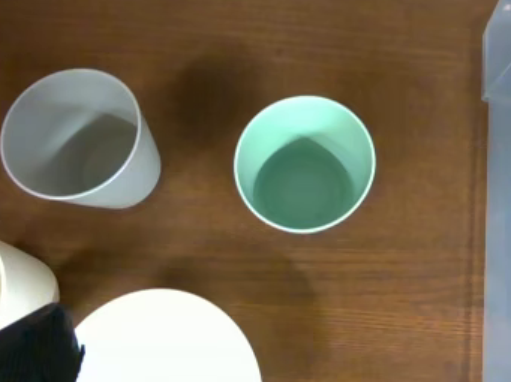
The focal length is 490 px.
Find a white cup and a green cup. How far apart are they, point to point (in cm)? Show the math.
White cup: at (78, 149), depth ≈ 33.4 cm
Green cup: at (304, 161), depth ≈ 34.6 cm
Gap in the image plane ≈ 15.6 cm
Depth gap = 34.6 - 33.4 = 1.2 cm
Distance = sqrt(gap in the image plane^2 + depth gap^2) = sqrt(15.6^2 + 1.2^2) = 15.6 cm
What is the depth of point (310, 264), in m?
0.333
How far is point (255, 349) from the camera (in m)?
0.316
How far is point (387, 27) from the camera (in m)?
0.390
